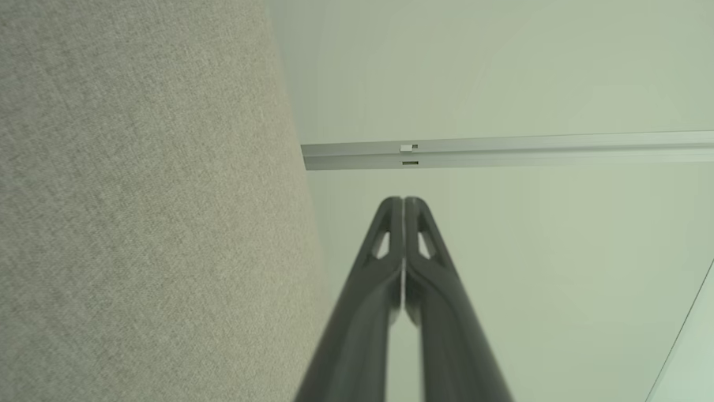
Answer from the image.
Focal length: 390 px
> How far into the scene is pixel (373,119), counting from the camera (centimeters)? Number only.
77.1
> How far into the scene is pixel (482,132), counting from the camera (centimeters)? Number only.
75.0
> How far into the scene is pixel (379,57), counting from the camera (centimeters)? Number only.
70.1
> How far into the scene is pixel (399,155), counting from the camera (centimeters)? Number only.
81.1
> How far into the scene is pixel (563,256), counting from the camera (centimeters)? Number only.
87.8
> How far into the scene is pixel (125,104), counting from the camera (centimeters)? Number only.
19.9
